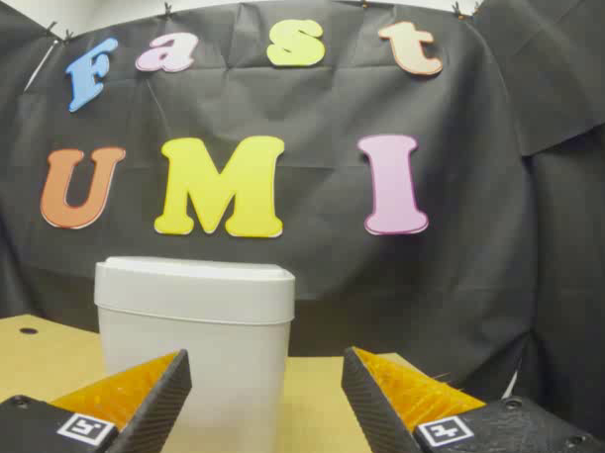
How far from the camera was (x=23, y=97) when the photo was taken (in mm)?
803

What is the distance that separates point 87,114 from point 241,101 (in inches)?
22.02

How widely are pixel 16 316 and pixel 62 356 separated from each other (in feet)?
1.478

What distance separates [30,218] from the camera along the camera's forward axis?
2.427ft

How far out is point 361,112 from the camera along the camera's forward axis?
0.819 metres

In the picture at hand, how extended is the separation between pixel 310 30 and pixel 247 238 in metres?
0.818

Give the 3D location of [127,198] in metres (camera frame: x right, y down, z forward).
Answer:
(-0.492, -0.089, 0.785)

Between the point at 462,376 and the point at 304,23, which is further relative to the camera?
the point at 304,23

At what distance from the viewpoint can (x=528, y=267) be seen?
0.709 meters

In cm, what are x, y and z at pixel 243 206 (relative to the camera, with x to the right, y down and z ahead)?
(-15.0, -5.8, 78.4)

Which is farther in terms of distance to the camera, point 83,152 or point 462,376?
point 83,152

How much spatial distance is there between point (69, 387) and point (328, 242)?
0.679 meters

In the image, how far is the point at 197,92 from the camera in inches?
32.99

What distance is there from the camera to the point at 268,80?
0.848m

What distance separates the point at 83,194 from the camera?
782mm

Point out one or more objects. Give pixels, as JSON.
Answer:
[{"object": "bin", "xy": [196, 359]}]

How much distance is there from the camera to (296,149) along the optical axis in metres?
0.811
